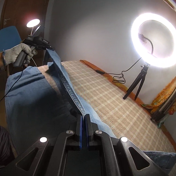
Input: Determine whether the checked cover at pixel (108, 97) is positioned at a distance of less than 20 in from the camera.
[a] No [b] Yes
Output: b
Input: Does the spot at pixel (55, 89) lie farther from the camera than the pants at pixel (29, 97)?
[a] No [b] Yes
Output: b
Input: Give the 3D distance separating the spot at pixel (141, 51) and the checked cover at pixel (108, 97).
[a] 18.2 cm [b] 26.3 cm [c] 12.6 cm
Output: b
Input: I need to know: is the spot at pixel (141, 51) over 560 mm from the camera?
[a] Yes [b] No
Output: b
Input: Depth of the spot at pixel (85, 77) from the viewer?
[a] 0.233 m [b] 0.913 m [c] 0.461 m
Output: c
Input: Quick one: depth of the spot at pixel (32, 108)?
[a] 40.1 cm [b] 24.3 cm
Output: b
